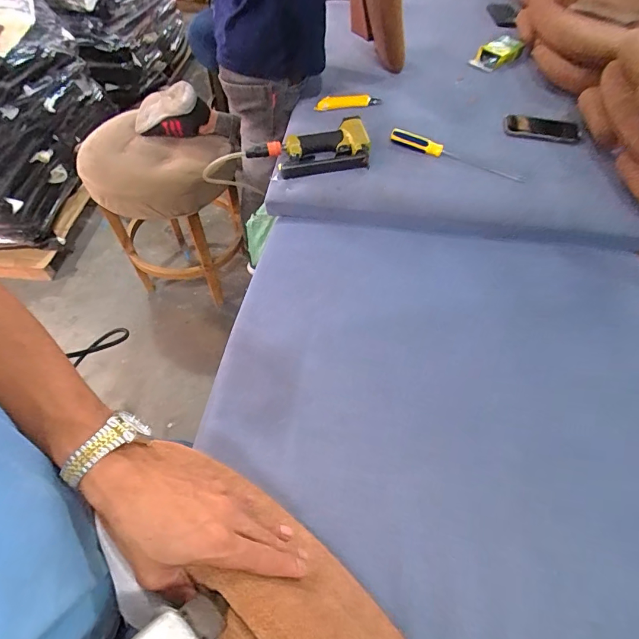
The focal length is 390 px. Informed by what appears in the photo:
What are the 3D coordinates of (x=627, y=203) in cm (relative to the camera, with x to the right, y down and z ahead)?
(59.5, -22.5, 75.8)

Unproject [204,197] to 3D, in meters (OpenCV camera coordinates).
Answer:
(-0.335, -0.354, 1.138)

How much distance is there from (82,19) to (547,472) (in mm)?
2670

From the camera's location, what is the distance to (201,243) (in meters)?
1.305

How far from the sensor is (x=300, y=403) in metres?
0.555

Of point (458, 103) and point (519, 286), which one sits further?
point (458, 103)

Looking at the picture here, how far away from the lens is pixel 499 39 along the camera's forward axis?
1.033 m

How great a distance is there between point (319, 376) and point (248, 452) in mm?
145

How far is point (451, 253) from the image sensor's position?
70.1 cm

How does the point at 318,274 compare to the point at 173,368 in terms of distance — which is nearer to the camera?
the point at 318,274

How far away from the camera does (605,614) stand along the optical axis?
41.5 cm

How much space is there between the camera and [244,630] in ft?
0.901

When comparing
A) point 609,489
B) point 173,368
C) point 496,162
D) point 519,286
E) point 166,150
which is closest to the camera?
point 609,489

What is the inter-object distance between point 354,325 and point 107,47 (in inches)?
88.76

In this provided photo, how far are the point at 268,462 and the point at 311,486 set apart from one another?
0.064 m

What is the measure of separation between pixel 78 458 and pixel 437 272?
1.905 ft

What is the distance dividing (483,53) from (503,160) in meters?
0.424

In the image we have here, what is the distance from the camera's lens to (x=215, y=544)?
0.930 feet

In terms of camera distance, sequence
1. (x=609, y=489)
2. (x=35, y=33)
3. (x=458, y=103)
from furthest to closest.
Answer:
1. (x=35, y=33)
2. (x=458, y=103)
3. (x=609, y=489)

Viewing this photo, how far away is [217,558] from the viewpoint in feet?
0.929

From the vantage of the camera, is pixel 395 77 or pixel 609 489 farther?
pixel 395 77

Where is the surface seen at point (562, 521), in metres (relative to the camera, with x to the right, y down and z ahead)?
(0.290, 0.241, 0.469)

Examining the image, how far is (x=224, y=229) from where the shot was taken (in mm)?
1928
